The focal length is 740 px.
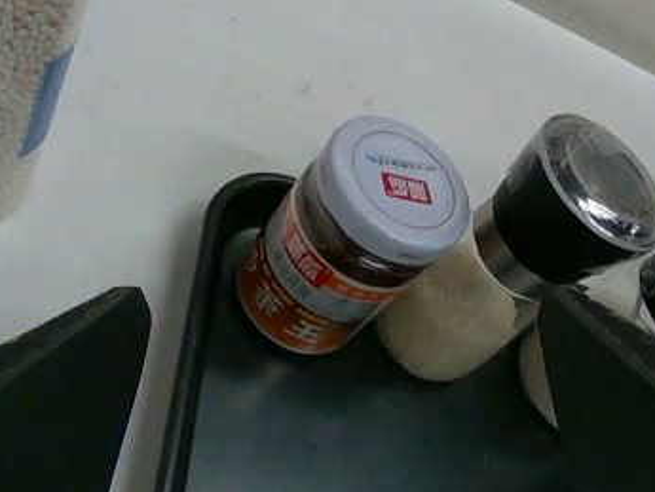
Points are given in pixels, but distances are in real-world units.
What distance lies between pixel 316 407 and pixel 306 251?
7.8cm

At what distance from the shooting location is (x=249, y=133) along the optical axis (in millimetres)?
386

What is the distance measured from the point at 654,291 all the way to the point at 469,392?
0.331ft

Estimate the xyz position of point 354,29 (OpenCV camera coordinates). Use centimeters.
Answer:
(1.8, -14.2, 48.1)

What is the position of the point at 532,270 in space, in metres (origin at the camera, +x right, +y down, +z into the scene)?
(0.080, 0.010, 0.286)

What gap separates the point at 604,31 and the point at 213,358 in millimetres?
527

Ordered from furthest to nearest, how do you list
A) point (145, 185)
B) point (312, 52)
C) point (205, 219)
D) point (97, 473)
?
point (312, 52)
point (145, 185)
point (205, 219)
point (97, 473)

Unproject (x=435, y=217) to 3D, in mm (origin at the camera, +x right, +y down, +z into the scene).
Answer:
(40, -11, 272)

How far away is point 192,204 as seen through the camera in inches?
13.60

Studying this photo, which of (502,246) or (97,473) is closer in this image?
(97,473)

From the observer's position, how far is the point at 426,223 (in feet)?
0.881

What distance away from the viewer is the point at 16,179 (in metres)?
0.281

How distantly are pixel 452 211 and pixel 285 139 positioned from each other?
14.4 cm

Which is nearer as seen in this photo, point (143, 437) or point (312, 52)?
point (143, 437)

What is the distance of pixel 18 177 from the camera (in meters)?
0.279

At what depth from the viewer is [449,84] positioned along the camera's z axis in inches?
19.66

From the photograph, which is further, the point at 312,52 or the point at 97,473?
the point at 312,52

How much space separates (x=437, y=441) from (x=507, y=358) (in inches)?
2.91

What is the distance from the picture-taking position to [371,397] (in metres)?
0.335

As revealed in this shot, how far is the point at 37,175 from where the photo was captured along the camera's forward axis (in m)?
0.316

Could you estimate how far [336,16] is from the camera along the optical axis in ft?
1.573

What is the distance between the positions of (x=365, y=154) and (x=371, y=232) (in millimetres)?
32

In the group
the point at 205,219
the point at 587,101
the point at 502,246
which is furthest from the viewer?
the point at 587,101
